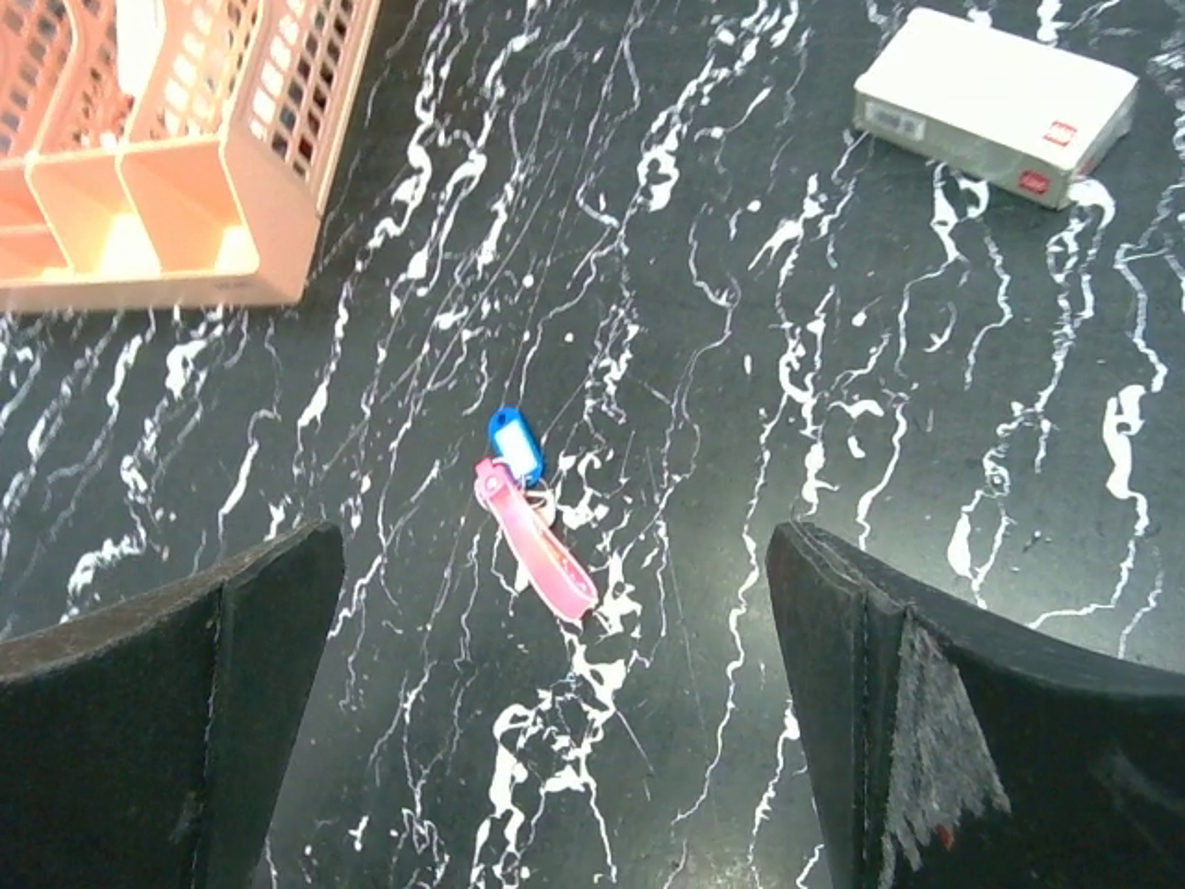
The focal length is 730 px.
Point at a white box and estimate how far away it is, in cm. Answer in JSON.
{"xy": [1019, 112], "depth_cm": 33.8}
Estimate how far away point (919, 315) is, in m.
0.358
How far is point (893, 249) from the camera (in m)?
0.372
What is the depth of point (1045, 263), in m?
0.347
